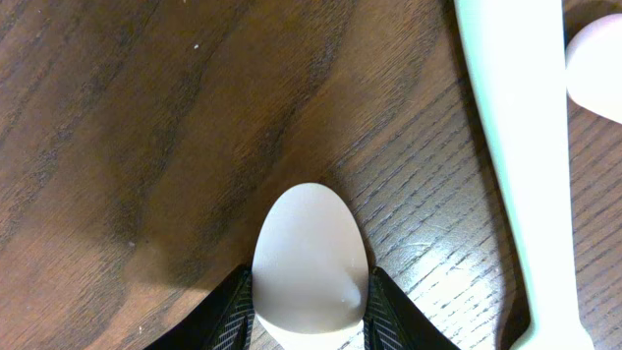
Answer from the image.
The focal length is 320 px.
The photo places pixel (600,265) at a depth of 0.095 m.
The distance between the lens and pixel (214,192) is 0.088 m.
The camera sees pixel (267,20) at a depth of 0.077 m.
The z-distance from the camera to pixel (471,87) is 0.081 m.
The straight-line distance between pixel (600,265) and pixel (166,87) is 0.133 m.
